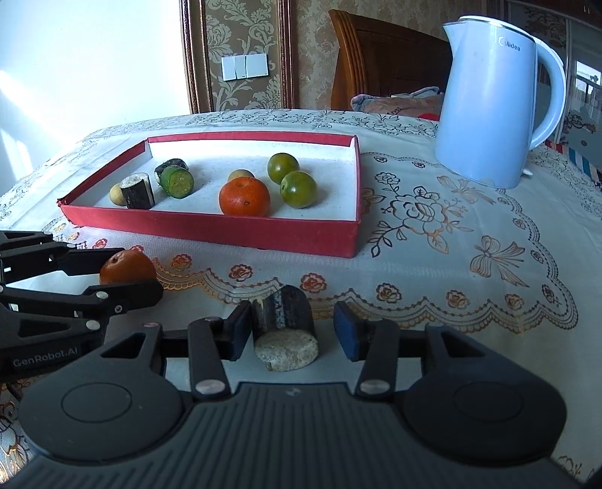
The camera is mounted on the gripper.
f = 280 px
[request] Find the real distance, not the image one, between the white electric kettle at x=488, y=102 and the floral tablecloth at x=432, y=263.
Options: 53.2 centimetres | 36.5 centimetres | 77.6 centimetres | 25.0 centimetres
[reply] 25.0 centimetres
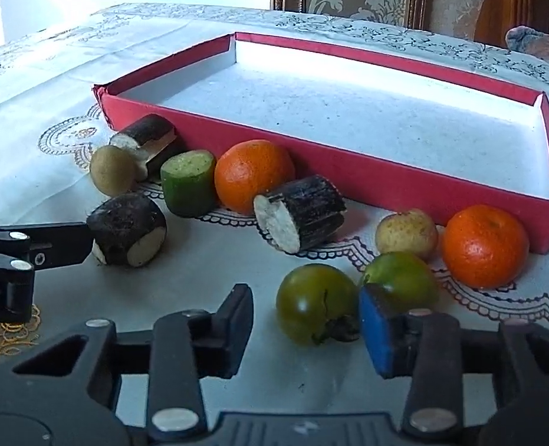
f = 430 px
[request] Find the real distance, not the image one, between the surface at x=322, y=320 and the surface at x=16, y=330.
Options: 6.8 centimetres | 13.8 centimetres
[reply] 13.8 centimetres
